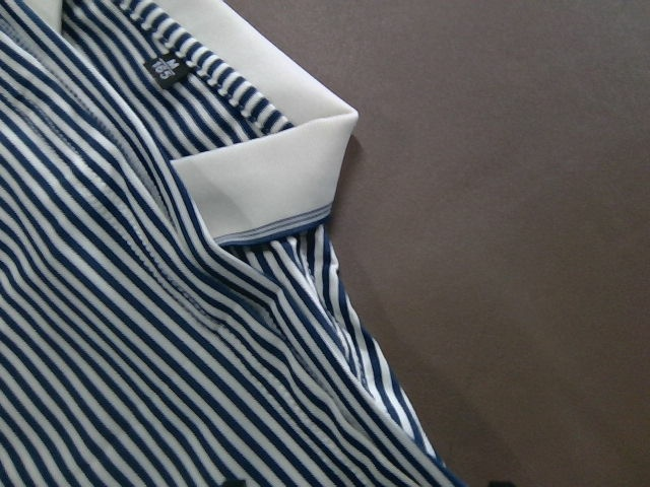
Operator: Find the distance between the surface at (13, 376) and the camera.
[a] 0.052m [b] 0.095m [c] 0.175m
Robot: [c] 0.175m
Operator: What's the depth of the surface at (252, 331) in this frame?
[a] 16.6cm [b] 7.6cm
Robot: [a] 16.6cm
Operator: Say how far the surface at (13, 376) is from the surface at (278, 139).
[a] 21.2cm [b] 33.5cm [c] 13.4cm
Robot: [c] 13.4cm
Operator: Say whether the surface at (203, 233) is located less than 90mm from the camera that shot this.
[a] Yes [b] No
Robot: [b] No
